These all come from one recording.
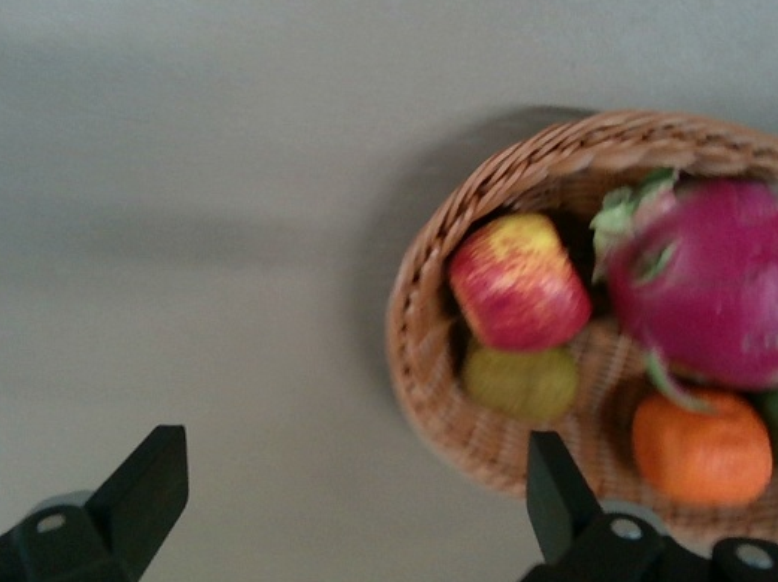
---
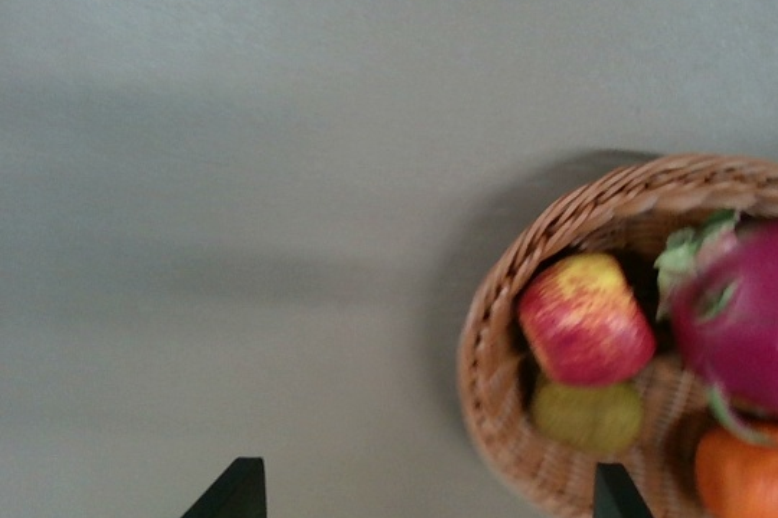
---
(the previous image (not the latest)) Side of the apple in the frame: right.
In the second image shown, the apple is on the right.
